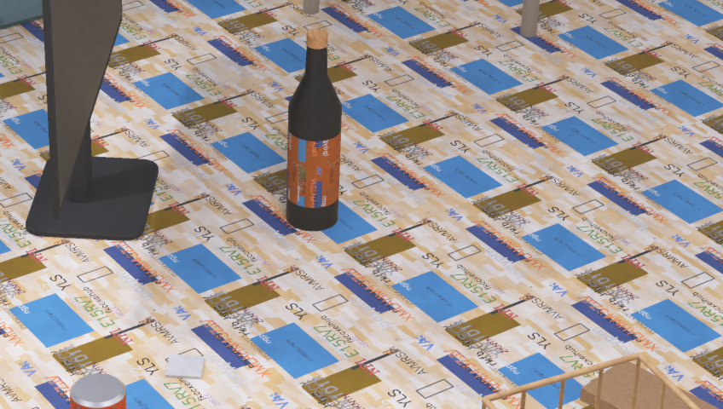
[request] Depth of the monitor @ <72, 93> from the viewer (metres)? A rough figure will do.
[reply] about 2.8 m
[request] Find the distance between the bottle @ <314, 143> and the camera. [metres] A rough figure will do.
[reply] about 2.9 m
[request] Please compare the point at <219, 363> and the point at <637, 17> and say which is nearer to the camera.
[reply] the point at <219, 363>
[request] What depth would a depth sensor at the camera report for the tile @ <185, 366> (metres)? A rough figure will do.
[reply] about 2.7 m
[request] Looking at this photo, what's the depth of the point at <46, 324> (metres)? A rough figure will do.
[reply] about 2.8 m
